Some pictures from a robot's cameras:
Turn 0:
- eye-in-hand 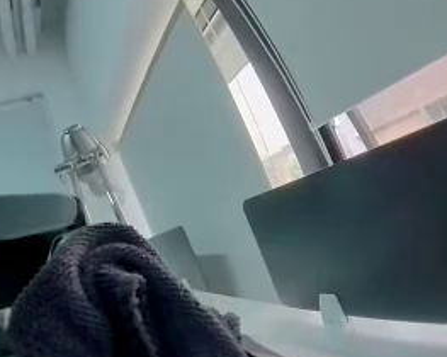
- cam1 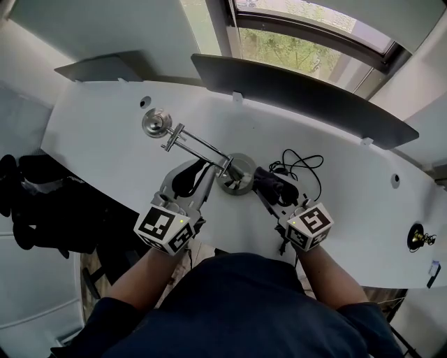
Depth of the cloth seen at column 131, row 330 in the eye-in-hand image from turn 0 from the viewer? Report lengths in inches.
approx. 2.6 inches
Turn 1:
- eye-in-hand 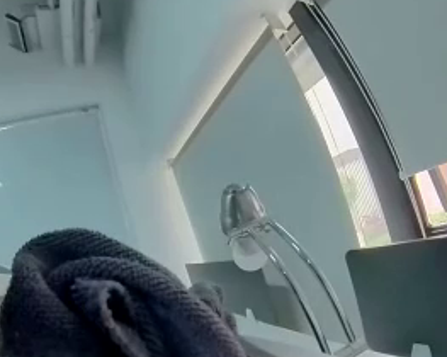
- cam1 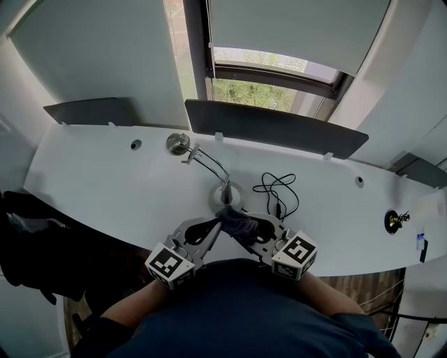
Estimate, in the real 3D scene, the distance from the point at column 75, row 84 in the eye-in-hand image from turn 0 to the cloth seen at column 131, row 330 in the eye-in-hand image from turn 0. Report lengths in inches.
approx. 88.2 inches
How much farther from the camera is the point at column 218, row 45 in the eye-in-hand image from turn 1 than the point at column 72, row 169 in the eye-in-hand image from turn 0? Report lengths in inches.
26.2 inches
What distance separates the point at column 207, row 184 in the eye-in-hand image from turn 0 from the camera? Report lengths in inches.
approx. 38.4 inches
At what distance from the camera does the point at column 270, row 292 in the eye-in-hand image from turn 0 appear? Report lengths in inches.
approx. 31.4 inches
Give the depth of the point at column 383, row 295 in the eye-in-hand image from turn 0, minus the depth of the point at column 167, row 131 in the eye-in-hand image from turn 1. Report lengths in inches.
-46.1 inches
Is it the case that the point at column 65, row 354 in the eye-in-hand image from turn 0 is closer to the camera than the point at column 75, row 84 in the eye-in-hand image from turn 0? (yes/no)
yes
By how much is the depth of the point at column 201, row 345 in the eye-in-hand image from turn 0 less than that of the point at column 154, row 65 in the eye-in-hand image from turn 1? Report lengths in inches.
55.5 inches
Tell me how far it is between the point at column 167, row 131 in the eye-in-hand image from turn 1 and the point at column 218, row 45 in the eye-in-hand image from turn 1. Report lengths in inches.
approx. 26.5 inches
